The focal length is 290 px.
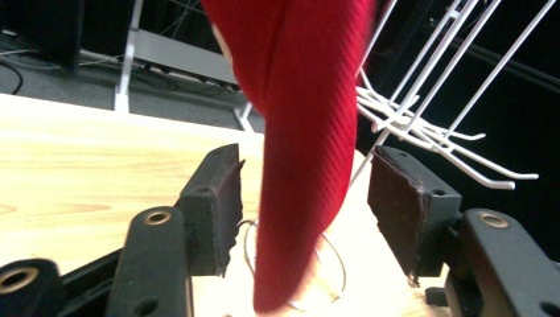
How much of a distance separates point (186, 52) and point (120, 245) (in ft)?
4.838

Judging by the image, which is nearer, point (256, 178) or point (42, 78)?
point (256, 178)

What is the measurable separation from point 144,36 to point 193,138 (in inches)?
48.44

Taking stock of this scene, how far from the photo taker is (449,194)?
0.241 ft

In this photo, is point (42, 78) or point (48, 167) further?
point (42, 78)

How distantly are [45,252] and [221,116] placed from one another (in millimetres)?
1654

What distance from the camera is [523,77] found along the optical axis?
1.044 meters

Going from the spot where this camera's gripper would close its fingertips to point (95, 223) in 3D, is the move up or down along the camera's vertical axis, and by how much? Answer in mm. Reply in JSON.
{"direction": "down", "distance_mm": 55}

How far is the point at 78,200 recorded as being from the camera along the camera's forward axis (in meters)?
0.278

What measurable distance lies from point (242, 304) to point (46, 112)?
33.4 cm

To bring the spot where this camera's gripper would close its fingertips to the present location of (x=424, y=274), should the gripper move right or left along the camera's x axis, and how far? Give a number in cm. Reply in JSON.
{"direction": "right", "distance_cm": 3.0}

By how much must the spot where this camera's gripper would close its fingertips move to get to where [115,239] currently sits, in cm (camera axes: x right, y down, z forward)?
(-16.2, 6.9, 15.0)

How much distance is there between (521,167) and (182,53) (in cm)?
161.9

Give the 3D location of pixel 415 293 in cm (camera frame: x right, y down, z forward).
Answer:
(18.7, 18.6, 38.8)

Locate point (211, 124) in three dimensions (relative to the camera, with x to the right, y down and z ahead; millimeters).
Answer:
(-397, -197, 1703)

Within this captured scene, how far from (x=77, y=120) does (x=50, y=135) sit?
0.045 metres

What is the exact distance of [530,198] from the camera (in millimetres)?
1027

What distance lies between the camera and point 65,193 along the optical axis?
0.278 m

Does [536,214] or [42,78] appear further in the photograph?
[42,78]

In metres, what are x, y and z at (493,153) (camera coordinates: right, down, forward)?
(0.857, -0.016, 1.131)

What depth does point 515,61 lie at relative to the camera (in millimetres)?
1070

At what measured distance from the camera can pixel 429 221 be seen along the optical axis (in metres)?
0.074

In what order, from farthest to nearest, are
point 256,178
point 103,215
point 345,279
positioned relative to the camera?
point 256,178, point 345,279, point 103,215

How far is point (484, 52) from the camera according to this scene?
3.767ft

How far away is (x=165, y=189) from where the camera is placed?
0.340 meters

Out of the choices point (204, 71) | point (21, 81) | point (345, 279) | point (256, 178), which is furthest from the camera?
point (204, 71)

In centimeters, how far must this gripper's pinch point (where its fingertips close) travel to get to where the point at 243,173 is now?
33.2
